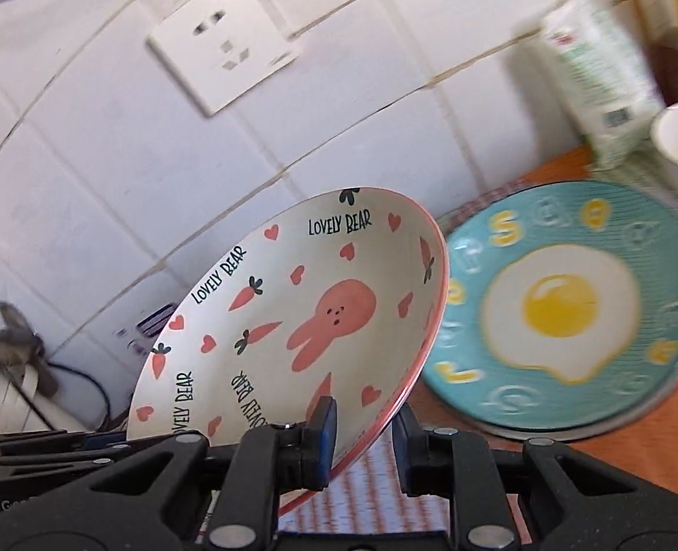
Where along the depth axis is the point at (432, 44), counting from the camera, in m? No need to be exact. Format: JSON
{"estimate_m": 0.32}
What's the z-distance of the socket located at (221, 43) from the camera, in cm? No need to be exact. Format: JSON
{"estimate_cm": 29}
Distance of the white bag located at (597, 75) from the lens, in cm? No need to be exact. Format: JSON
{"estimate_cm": 28}
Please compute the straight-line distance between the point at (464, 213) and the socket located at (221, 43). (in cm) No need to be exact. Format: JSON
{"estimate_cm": 26}
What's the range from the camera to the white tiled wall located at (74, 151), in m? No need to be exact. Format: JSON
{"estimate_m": 0.33}
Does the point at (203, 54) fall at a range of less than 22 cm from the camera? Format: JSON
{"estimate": false}
